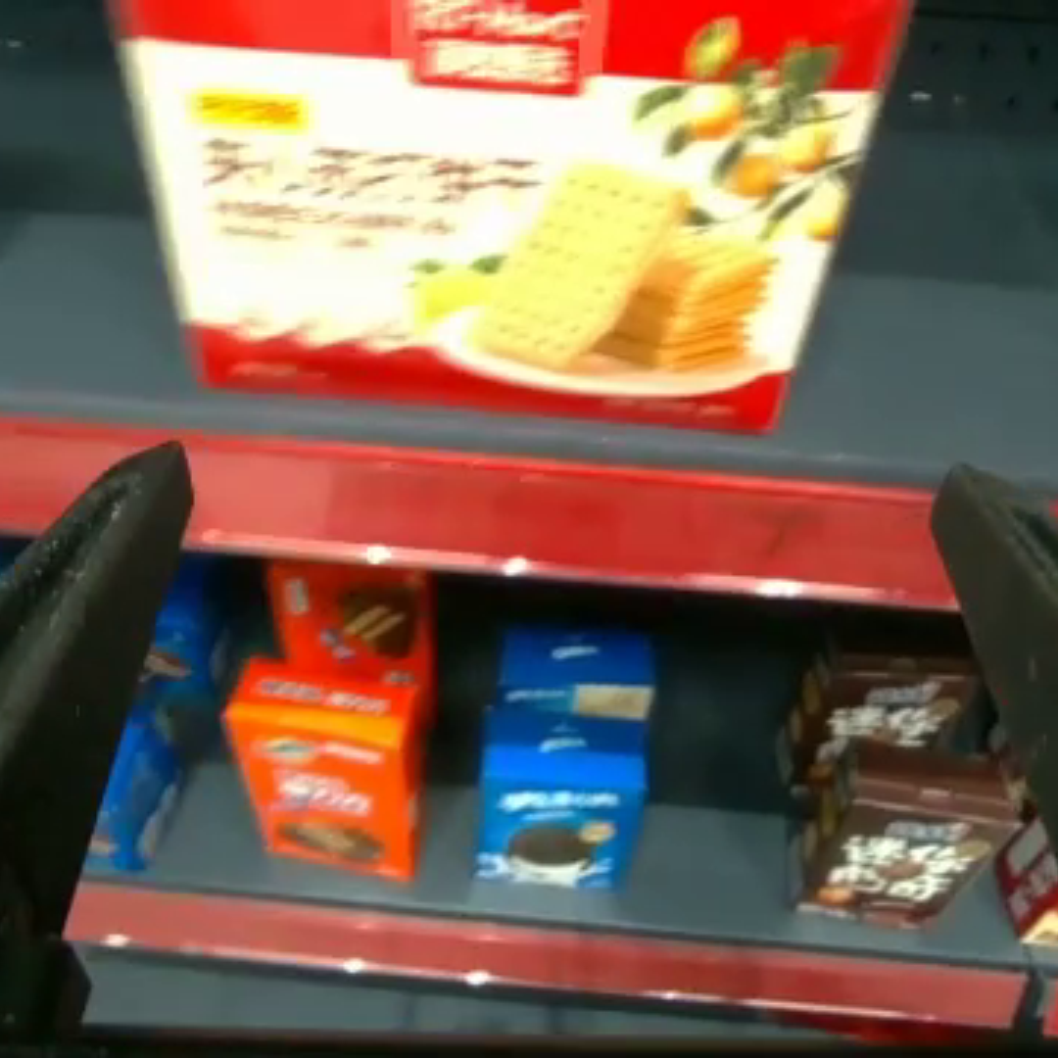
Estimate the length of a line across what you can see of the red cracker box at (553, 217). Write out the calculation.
Actual size ≈ 20.1 cm
Edge pixels: (157, 217), (847, 217)
Apparent size = 847 - 157 = 690 px
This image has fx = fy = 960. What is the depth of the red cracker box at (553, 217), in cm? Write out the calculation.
Distance = focal length · actual size / apparent size = 960 · 20.1 / 690 = 28.0 cm
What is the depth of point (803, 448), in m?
0.317
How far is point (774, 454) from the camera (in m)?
0.316
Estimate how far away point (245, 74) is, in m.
0.255
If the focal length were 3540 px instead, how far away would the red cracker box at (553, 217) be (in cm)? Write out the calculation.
Distance = focal length · actual size / apparent size = 3540 · 20.1 / 690 = 103.1 cm
